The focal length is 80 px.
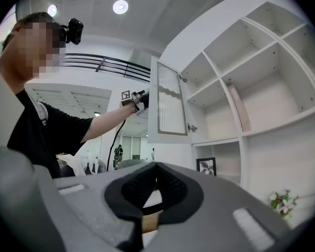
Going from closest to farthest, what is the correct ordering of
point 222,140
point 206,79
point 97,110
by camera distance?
point 222,140, point 206,79, point 97,110

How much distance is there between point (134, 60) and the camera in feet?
9.43

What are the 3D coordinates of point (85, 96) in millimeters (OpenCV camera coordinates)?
(-2203, -874, 1909)

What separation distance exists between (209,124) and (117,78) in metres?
2.02

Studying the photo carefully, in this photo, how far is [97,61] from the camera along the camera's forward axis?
5.325ft

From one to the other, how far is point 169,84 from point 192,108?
0.802ft

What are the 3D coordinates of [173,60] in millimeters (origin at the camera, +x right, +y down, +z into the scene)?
(299, -1215, 1240)

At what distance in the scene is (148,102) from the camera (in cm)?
48.1

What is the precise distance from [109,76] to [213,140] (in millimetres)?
2186

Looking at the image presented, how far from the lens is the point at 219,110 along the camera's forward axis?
0.54m

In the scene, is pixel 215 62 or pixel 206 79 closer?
pixel 215 62

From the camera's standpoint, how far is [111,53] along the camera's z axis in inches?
82.70

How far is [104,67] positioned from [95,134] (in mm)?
2449

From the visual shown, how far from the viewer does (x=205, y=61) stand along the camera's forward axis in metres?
0.51

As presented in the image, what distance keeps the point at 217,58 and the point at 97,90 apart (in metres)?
2.09

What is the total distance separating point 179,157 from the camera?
0.91 metres

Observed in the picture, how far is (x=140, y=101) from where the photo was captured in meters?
0.44

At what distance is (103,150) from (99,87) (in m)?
1.27

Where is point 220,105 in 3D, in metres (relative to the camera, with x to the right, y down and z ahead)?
(0.499, -0.158, 0.534)

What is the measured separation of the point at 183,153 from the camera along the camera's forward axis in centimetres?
85.9

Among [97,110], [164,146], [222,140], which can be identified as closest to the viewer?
[222,140]

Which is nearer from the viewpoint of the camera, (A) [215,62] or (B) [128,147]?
(A) [215,62]

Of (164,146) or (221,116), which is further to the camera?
(164,146)
